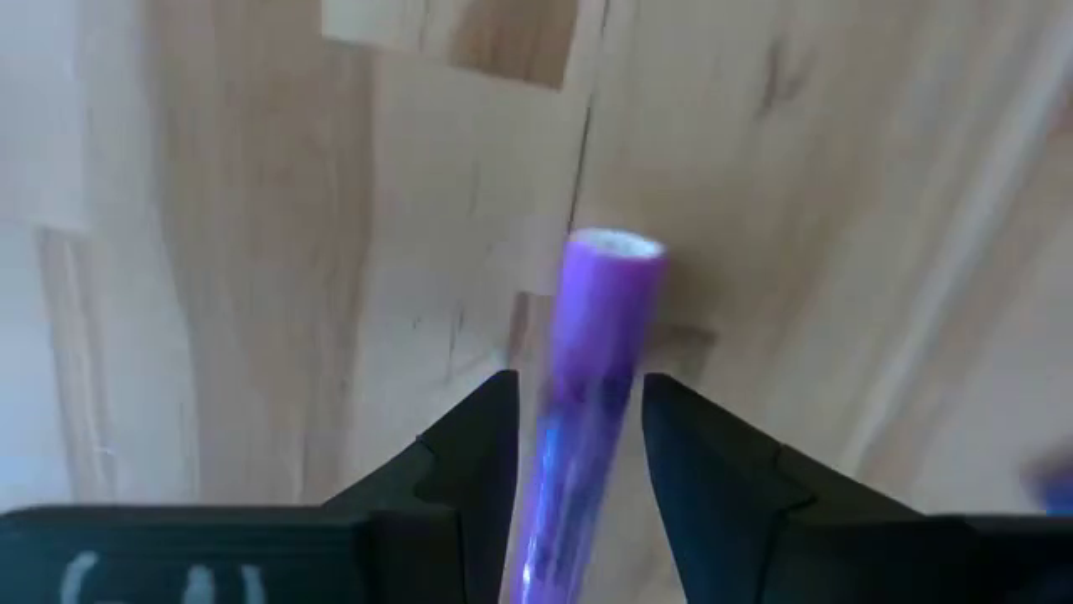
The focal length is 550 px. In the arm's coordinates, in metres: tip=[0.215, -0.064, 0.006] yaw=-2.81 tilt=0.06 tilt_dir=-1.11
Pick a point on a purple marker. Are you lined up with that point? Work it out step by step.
Purple marker: at (599, 319)
Spot straight below the gripper: (589, 396)
Offset right in the picture ≈ 0.001 m
Offset up in the picture ≈ 0.018 m
Picture right, in the arm's axes = (cos(yaw), sin(yaw)) = (cos(-2.81), sin(-2.81)) = (-0.946, -0.326)
Picture up, in the arm's axes = (-sin(yaw), cos(yaw)) = (0.326, -0.946)
Move = offset right × picture right + offset up × picture up = 0.001 × (-0.946, -0.326) + 0.018 × (0.326, -0.946) = (0.005, -0.017) m
Target = tip + move = (0.215, -0.064) + (0.005, -0.017) = (0.220, -0.081) m
Distance to move = √(0.005² + (-0.017)²) = 0.018 m
Lined up (within 0.02 m)? 0.018 < 0.02, so yes
